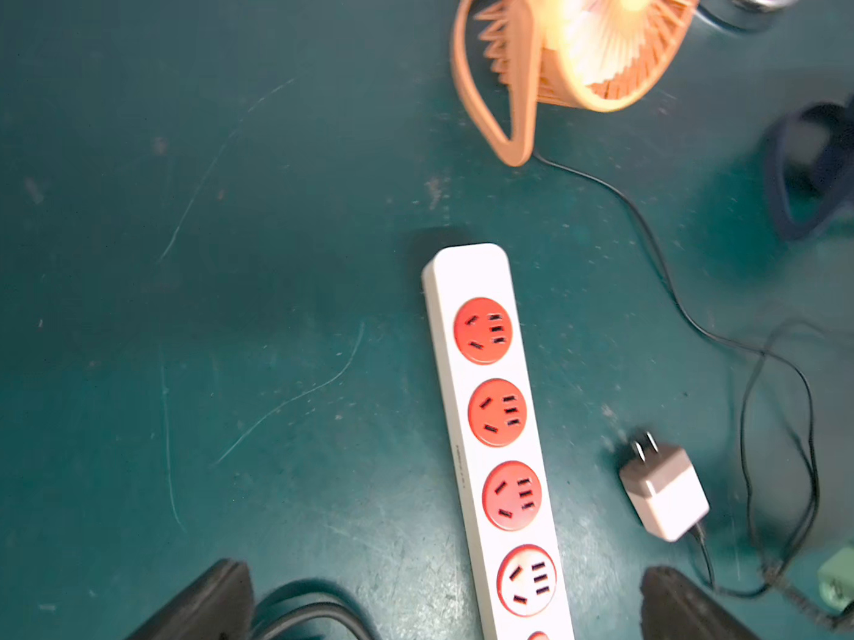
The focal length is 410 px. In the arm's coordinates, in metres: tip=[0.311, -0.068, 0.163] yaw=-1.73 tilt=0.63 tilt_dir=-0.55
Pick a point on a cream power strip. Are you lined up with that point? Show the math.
Cream power strip: pixel (503, 486)
Where the gripper would land, going straight down: (377, 477)
Gap right in the image ≈ 0.066 m
Gap up in the image ≈ -0.003 m
Image right, in the arm's axes = (cos(yaw), sin(yaw)) = (cos(-1.73), sin(-1.73)) = (-0.159, -0.987)
Image up, in the arm's axes = (-sin(yaw), cos(yaw)) = (0.987, -0.159)
Move = gap right × image right + gap up × image up = 0.066 × (-0.159, -0.987) + (-0.003) × (0.987, -0.159) = (-0.013, -0.065) m
New position = tip + move = (0.311, -0.068) + (-0.013, -0.065) = (0.298, -0.133) m
Distance to move = √((-0.013)² + (-0.065)²) = 0.066 m
Lined up (within 0.02 m)? 0.066 ≥ 0.02, so no
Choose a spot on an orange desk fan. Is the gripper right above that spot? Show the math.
Orange desk fan: pixel (585, 54)
Where the gripper would land, going straight down: (377, 477)
Gap right in the image ≈ 0.099 m
Gap up in the image ≈ 0.213 m
Image right, in the arm's axes = (cos(yaw), sin(yaw)) = (cos(-1.73), sin(-1.73)) = (-0.159, -0.987)
Image up, in the arm's axes = (-sin(yaw), cos(yaw)) = (0.987, -0.159)
Move = gap right × image right + gap up × image up = 0.099 × (-0.159, -0.987) + 0.213 × (0.987, -0.159) = (0.194, -0.132) m
New position = tip + move = (0.311, -0.068) + (0.194, -0.132) = (0.505, -0.200) m
Distance to move = √(0.194² + (-0.132)²) = 0.235 m
Lined up (within 0.02 m)? 0.235 ≥ 0.02, so no
